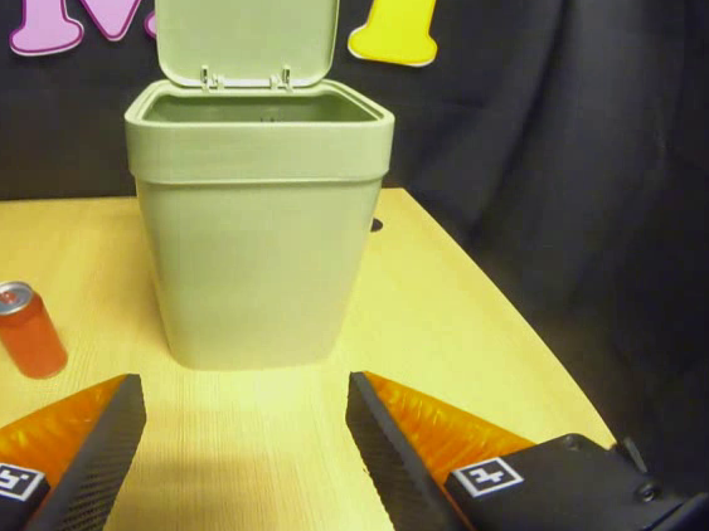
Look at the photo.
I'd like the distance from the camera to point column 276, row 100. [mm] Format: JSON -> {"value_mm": 391}
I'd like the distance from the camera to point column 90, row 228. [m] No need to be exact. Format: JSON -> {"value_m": 0.55}
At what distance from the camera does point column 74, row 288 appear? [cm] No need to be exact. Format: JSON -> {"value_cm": 44}
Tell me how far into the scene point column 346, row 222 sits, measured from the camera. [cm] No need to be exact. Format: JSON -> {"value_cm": 31}
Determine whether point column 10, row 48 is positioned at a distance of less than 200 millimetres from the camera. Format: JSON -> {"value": false}
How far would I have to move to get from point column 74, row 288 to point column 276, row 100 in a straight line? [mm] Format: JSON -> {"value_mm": 376}
